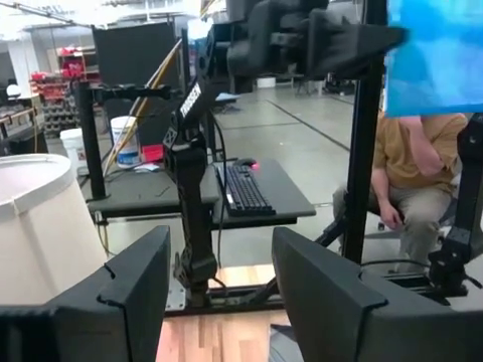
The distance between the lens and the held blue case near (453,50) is 25 cm.
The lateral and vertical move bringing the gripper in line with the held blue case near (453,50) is 19 cm right and 7 cm up.
